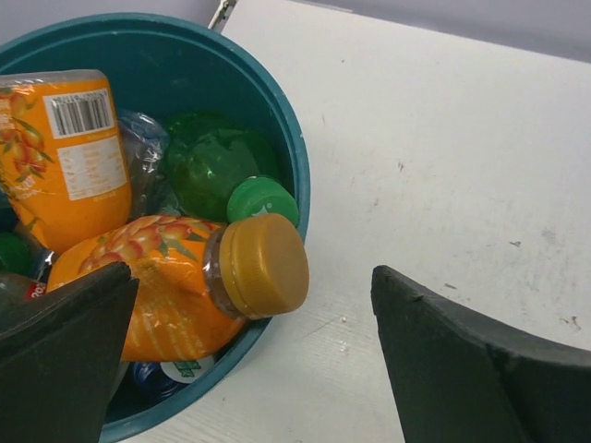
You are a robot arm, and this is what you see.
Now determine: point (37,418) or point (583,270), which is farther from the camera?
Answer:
Point (583,270) is the farther one.
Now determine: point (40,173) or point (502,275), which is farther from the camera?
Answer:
Point (502,275) is the farther one.
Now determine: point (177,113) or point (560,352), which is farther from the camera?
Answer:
Point (177,113) is the farther one.
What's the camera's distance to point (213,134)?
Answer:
Around 23.4 cm.
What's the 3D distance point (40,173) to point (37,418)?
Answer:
It's about 13.2 cm.
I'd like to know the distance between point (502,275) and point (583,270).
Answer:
8.5 cm or so.
